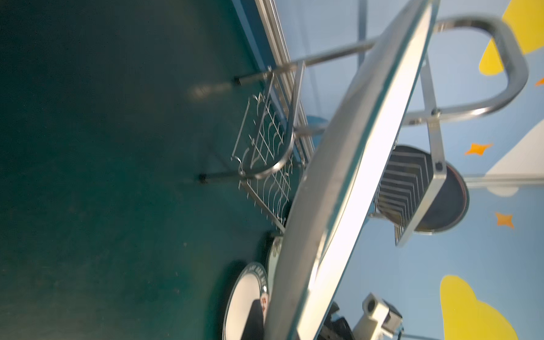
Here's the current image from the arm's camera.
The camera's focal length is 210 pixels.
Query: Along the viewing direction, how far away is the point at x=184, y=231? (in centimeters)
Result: ~29.8 centimeters
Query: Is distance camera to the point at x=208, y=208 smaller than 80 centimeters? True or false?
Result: True
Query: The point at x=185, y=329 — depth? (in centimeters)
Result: ~29.1 centimeters
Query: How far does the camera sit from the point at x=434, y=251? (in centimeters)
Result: ~73.7 centimeters
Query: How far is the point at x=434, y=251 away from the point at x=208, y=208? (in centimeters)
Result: ~83.1 centimeters
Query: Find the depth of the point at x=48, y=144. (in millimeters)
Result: ~168 millimeters
